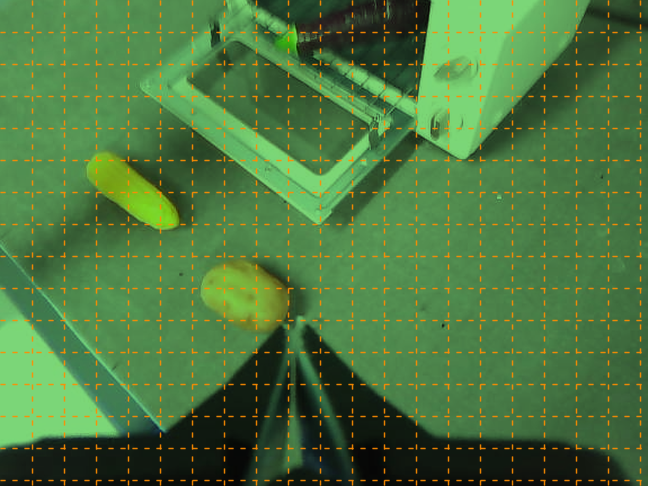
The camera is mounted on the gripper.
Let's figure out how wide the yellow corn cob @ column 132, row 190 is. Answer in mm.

42 mm

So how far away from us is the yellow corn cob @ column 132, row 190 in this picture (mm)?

560 mm

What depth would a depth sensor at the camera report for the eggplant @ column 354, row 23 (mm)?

525 mm

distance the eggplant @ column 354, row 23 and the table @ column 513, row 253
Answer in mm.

287 mm

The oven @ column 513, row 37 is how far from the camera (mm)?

405 mm

